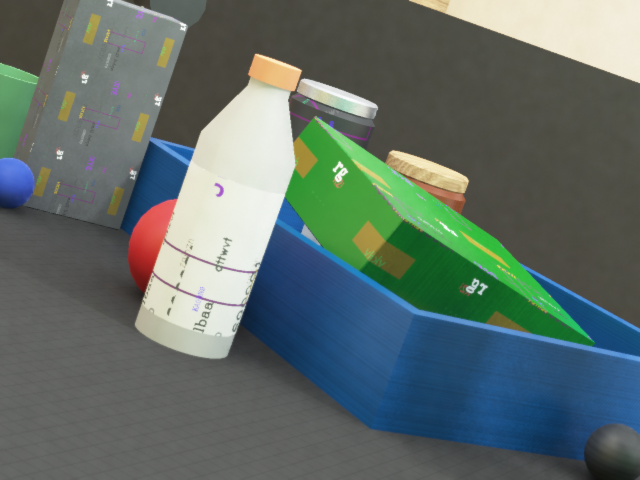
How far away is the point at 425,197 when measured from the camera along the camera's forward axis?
1130 millimetres

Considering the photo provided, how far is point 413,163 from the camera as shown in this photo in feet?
4.47

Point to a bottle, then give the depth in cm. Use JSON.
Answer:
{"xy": [223, 218], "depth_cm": 88.2}

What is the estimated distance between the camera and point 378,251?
0.97 metres

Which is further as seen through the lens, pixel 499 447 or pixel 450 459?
pixel 499 447

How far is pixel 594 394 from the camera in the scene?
3.177 ft

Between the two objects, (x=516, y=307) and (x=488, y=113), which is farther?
(x=488, y=113)

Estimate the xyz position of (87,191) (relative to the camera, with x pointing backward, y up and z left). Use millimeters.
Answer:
(-1152, 38, 182)

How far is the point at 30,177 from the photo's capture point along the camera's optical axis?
109.7 centimetres

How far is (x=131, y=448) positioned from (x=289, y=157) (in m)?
0.25

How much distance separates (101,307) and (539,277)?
41.6 cm

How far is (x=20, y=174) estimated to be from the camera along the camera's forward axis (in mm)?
1090

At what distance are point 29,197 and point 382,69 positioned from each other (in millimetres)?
781

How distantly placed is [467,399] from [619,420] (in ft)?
0.45

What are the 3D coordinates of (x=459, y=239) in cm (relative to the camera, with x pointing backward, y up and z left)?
(-106.3, 0.0, -10.1)

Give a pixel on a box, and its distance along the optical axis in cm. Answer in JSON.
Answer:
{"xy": [414, 240], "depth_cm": 97.9}

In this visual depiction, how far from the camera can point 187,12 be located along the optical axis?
136.7 cm

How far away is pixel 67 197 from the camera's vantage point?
1147 mm
